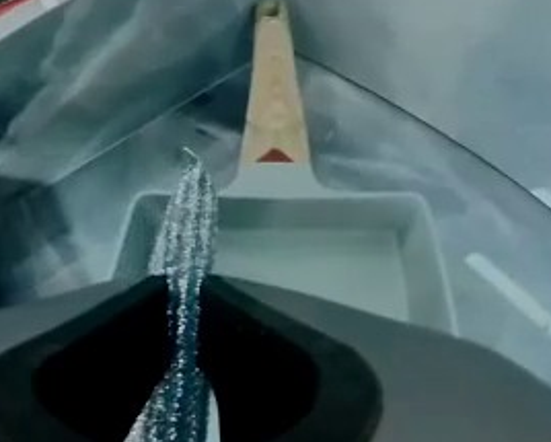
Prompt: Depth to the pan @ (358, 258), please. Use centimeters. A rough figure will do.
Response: 19 centimeters.

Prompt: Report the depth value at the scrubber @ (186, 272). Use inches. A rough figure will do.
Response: 4 inches.

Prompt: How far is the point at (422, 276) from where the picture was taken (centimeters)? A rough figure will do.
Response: 17 centimeters.

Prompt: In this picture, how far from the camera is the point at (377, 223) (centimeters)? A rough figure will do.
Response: 19 centimeters.

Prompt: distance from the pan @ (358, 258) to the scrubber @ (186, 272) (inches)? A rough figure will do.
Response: 4 inches.

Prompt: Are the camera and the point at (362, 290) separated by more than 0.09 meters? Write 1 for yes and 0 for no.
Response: 1

